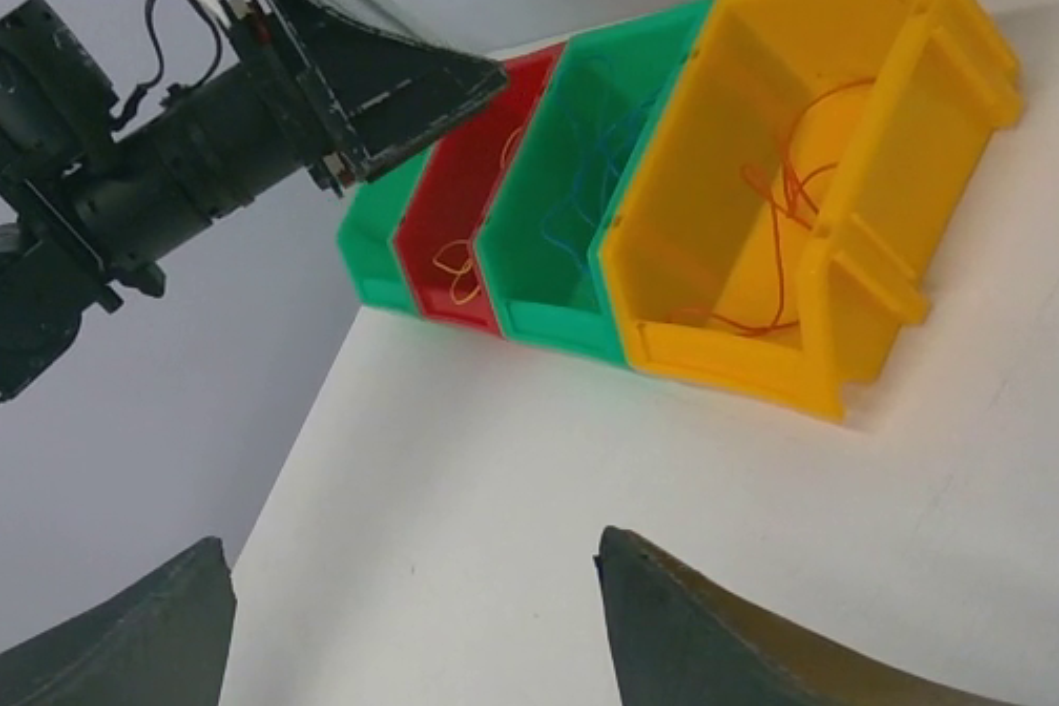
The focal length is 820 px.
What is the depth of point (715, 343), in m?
0.357
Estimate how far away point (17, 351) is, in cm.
38.5
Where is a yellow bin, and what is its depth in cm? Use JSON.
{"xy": [845, 93], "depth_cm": 39.4}
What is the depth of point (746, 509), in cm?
37.3
